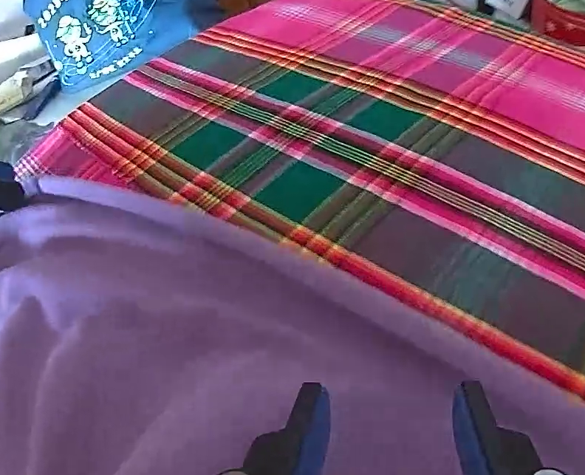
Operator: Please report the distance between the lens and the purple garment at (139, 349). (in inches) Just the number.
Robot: 7.0
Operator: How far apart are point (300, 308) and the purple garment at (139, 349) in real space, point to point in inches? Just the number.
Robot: 2.8
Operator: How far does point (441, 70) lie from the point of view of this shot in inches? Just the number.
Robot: 11.8
